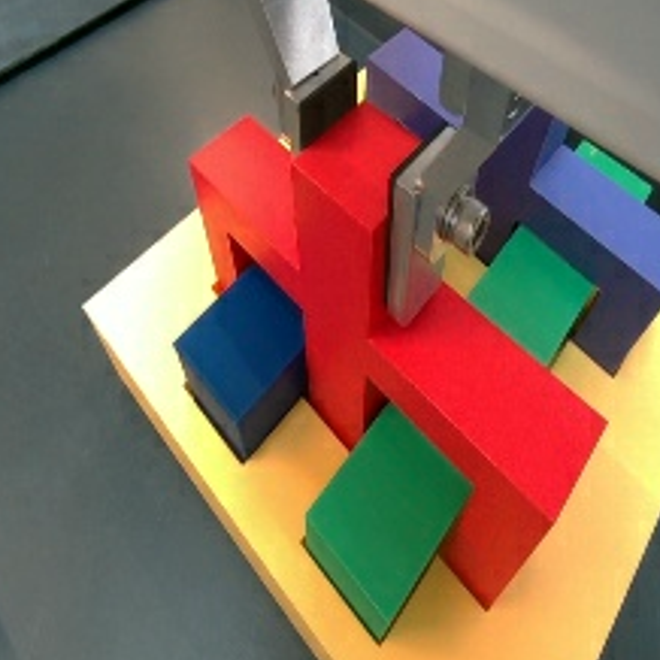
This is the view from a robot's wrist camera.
Prompt: How far off is the surface at (322, 343) from the surface at (546, 461)?
Response: 76mm

Prompt: Tell me the distance from the camera to the surface at (307, 361).
Response: 183mm

Prompt: Is it the surface at (543, 325) or the surface at (373, 607) that's farther from the camera?
Response: the surface at (543, 325)

Prompt: How far is the surface at (322, 343) from where the picture was taken?
Response: 163mm

